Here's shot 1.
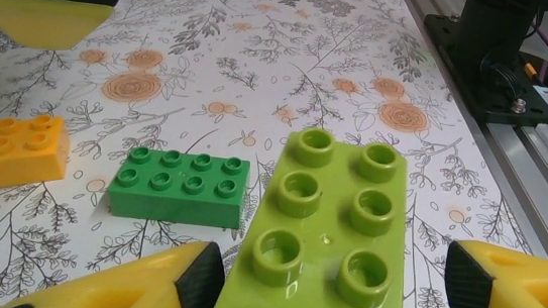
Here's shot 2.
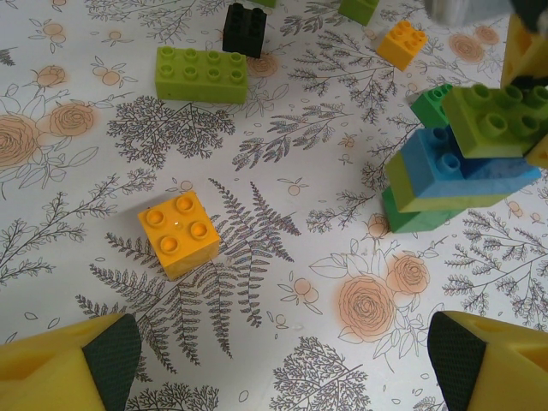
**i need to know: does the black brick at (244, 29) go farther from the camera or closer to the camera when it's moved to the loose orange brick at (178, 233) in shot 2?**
closer

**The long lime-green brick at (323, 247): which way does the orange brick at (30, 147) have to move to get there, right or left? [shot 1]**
right

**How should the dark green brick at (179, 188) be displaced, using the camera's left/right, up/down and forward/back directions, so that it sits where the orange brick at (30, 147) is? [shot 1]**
left 3.1 inches / up 0.8 inches / forward 0.2 inches

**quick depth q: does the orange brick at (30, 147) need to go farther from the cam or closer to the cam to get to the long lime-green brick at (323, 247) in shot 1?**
closer

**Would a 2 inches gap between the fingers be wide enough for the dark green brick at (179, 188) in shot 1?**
yes

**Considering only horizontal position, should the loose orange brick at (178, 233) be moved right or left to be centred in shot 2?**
right

